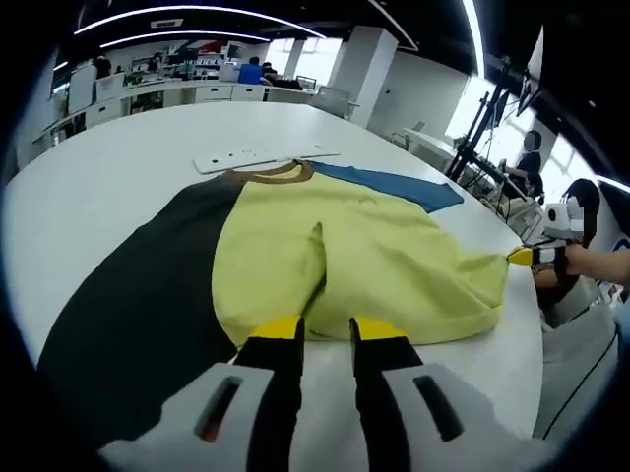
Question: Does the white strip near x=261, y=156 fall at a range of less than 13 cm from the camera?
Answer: No.

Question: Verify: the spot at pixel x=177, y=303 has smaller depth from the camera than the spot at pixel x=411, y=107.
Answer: Yes.

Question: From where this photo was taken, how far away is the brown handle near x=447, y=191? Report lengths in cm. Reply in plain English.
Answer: There isn't a brown handle in this view.

